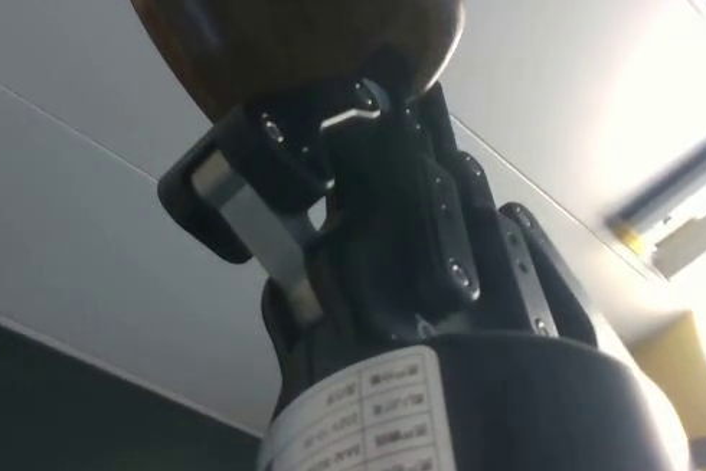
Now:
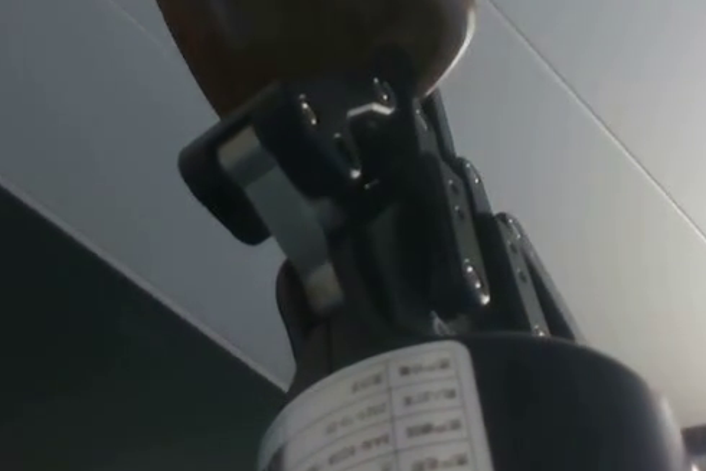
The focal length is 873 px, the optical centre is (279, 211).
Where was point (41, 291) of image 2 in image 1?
out of view
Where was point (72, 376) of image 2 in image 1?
out of view
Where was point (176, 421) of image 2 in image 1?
[60, 451]
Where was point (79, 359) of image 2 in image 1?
out of view
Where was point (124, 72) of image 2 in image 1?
out of view
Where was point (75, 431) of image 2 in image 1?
out of view
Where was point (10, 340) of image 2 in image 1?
out of view
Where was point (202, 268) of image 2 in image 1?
[60, 292]
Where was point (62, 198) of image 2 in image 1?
out of view
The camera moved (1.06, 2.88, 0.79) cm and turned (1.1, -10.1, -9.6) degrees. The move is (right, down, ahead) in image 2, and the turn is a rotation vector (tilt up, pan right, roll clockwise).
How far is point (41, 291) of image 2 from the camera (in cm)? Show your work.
Same point in image 1: out of view, so can't triangulate
Estimated depth ≈ 154.8 cm
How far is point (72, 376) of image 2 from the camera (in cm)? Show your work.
Same point in image 1: out of view, so can't triangulate
Estimated depth ≈ 155.6 cm
